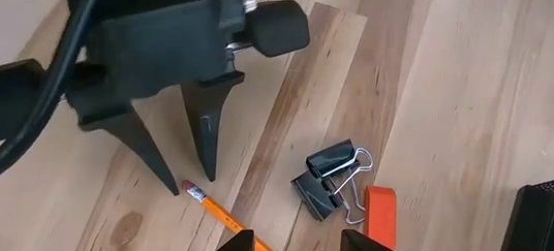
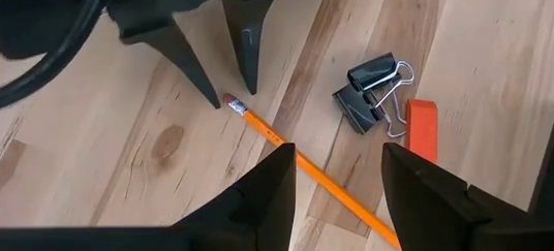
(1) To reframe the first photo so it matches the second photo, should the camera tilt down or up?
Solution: Down.
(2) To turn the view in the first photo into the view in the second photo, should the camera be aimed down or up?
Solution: Down.
